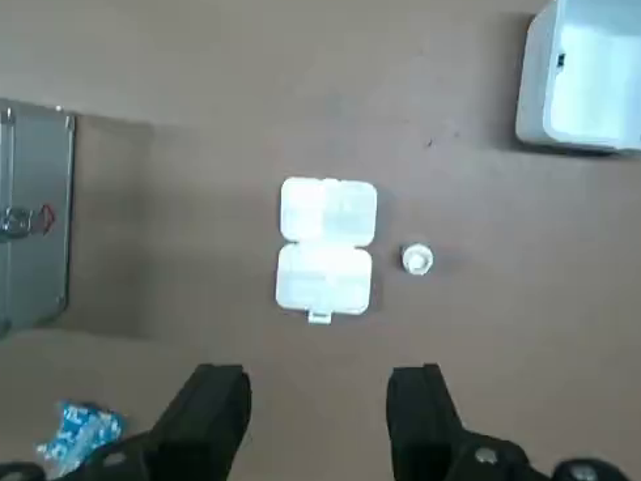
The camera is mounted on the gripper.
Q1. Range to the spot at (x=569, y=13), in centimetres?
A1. 52.3 centimetres

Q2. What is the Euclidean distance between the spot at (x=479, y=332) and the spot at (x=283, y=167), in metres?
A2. 0.310 metres

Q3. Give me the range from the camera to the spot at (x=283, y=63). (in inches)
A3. 23.0 inches

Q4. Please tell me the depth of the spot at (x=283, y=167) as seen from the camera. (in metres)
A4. 0.603 metres

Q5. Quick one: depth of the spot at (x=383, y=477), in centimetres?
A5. 64.9 centimetres

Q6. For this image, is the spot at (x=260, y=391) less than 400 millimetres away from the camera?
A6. nope

